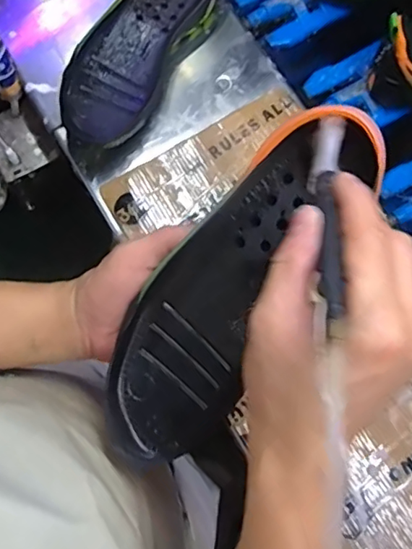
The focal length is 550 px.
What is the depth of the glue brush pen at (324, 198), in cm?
27.9
